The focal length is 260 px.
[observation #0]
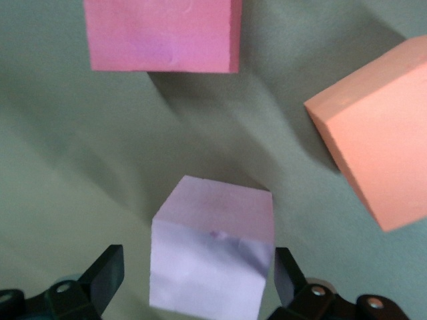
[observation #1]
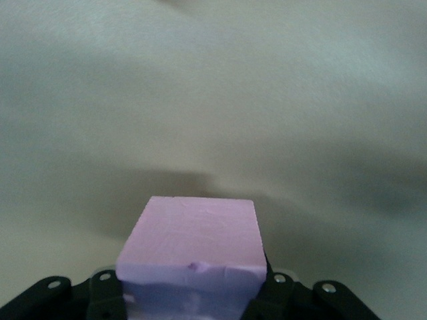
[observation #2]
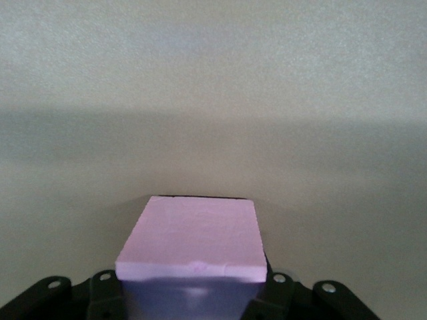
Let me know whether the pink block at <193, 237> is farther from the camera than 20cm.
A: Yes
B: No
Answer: B: No
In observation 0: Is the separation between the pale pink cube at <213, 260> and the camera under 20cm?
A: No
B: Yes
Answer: B: Yes
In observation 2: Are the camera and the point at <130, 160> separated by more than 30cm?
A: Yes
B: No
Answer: B: No
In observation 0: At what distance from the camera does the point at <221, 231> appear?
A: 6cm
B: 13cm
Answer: B: 13cm
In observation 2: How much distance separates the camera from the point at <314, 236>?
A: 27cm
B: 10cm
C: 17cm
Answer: C: 17cm
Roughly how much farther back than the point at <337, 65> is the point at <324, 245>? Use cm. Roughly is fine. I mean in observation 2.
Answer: 3cm
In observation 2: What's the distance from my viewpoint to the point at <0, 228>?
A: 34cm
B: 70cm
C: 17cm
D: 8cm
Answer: C: 17cm
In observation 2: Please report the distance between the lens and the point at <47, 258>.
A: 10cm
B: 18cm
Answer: B: 18cm
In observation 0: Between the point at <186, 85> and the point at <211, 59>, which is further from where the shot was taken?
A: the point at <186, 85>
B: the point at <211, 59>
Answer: A: the point at <186, 85>
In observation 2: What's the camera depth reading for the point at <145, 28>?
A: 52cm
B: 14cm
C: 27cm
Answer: B: 14cm
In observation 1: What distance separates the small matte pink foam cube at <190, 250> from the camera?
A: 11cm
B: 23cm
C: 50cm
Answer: A: 11cm
